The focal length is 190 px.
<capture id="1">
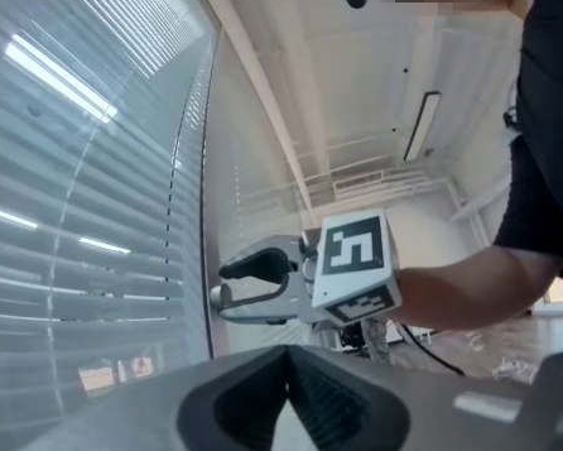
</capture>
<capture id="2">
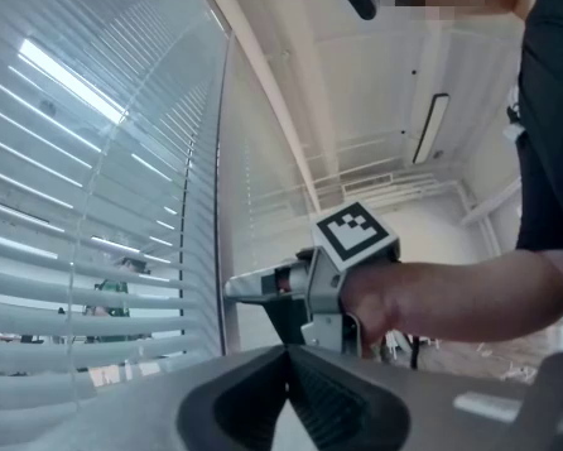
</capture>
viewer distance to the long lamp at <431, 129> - 2.40 m.
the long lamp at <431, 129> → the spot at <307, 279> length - 3.53 m.
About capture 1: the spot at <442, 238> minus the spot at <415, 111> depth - 0.59 m.
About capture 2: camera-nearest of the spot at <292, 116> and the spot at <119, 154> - The spot at <119, 154>.
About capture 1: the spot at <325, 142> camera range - 2.96 m.
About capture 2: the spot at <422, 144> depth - 2.71 m.
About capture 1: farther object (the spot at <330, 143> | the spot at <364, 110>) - The spot at <330, 143>.
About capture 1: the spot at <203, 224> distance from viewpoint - 0.26 m.
